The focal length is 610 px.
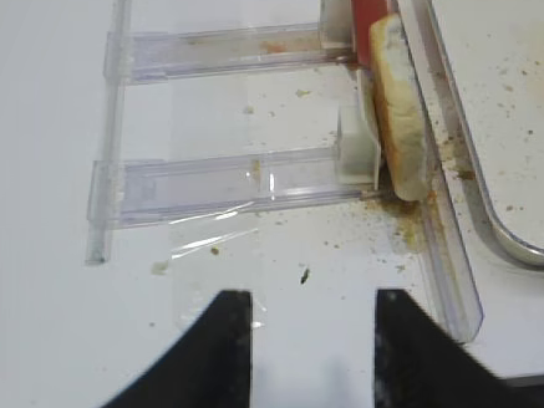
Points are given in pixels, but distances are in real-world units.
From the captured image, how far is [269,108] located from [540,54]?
6.68 inches

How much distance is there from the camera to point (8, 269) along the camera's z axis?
1.028 ft

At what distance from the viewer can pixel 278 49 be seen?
38.4 centimetres

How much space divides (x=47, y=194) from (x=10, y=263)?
1.63 inches

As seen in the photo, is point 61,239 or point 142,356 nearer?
point 142,356

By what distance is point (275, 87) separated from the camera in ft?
1.207

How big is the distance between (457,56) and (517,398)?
325 millimetres

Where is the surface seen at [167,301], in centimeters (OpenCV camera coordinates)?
(-5.0, 4.7, 29.8)

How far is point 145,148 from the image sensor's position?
349mm

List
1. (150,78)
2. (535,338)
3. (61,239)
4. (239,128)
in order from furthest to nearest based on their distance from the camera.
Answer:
1. (150,78)
2. (239,128)
3. (61,239)
4. (535,338)

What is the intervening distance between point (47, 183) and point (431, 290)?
0.210 metres

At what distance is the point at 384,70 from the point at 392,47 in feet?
0.039

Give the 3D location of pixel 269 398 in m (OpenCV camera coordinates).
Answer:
(-0.001, 0.085, 0.270)

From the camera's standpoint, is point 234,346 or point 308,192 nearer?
point 234,346

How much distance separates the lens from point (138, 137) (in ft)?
1.160

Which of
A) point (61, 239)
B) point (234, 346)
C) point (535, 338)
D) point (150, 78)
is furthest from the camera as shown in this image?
point (150, 78)

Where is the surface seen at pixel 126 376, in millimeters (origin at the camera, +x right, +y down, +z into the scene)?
(-65, 77, 280)

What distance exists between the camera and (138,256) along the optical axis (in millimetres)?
312

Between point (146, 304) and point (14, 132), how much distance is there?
14.0 cm

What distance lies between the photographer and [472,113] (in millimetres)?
343

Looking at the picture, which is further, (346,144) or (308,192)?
(308,192)

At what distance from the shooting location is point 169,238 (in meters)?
0.316

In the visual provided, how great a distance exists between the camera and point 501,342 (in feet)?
0.903
